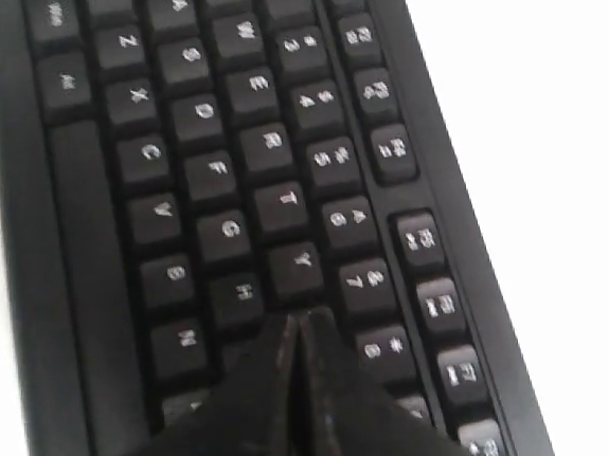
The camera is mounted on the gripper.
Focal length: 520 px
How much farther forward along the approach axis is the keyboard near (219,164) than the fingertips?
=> About 0.06 m
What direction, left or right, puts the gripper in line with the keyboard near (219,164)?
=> Left
